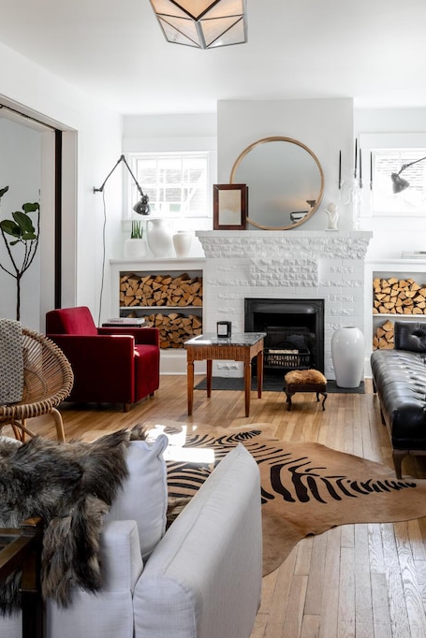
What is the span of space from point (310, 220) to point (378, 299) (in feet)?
3.82

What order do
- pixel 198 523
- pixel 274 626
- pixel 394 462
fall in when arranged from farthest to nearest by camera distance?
pixel 394 462 > pixel 274 626 > pixel 198 523

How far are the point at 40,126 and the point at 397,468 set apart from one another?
183 inches

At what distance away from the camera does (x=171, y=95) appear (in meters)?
7.26

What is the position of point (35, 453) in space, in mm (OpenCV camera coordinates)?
(-340, 257, 1389)

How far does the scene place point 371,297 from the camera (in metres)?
7.69

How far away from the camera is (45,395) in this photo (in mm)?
4173

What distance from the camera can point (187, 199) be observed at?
322 inches

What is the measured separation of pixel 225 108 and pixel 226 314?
2.17 metres

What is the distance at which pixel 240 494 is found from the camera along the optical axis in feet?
5.87

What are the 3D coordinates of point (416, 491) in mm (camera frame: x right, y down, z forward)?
(1026, 872, 3606)

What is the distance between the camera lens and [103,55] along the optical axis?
581cm

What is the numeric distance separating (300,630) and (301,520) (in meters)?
0.95

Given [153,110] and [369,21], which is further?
[153,110]

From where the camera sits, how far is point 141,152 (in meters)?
8.23

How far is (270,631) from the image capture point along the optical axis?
2.29m

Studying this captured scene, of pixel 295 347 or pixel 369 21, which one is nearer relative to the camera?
pixel 369 21

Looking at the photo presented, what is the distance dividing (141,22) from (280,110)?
271 centimetres

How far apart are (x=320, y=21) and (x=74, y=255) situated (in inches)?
128

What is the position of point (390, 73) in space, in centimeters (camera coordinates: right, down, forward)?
(158, -218, 626)

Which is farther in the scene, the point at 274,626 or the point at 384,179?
the point at 384,179

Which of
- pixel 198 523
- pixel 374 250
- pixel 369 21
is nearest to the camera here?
pixel 198 523

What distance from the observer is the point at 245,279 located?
745cm
